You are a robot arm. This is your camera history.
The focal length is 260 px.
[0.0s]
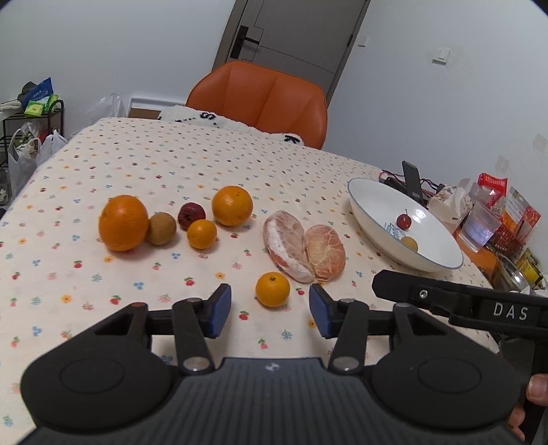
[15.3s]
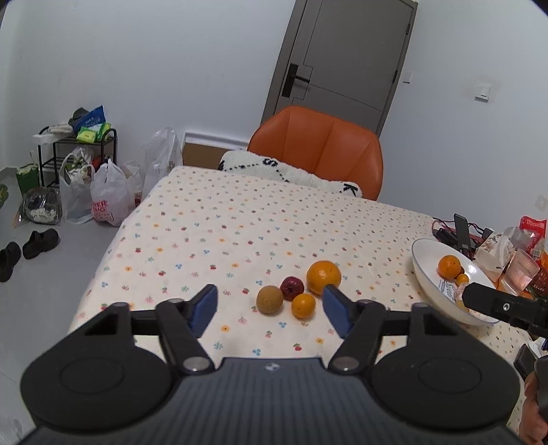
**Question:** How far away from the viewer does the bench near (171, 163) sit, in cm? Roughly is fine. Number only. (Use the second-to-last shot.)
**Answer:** 31

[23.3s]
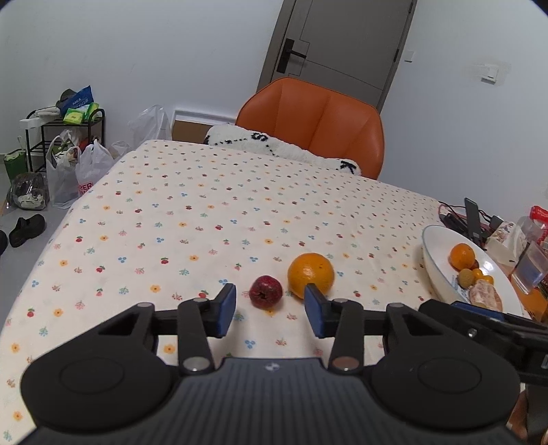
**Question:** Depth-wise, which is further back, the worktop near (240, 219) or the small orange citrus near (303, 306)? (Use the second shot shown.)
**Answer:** worktop

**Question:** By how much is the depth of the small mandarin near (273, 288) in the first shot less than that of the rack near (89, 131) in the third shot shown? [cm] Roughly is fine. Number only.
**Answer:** 100

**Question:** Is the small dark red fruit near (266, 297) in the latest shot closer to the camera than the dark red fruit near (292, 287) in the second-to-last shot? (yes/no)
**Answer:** Yes

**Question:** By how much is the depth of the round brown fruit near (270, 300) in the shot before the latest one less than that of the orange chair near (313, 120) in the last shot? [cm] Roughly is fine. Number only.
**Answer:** 55

